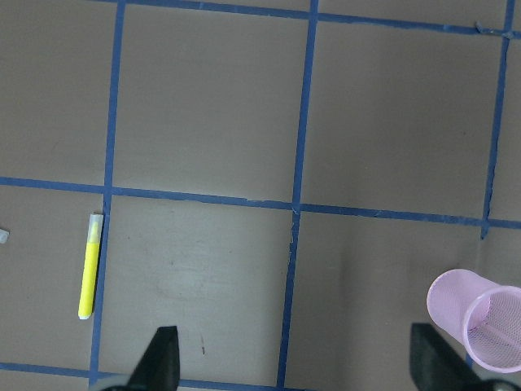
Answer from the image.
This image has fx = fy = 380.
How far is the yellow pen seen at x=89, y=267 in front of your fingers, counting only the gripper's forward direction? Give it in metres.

About 0.305 m

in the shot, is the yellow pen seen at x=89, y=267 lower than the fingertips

No

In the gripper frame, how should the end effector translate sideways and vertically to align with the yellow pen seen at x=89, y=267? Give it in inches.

Left by 9.0 in, down by 2.5 in

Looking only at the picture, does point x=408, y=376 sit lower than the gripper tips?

Yes

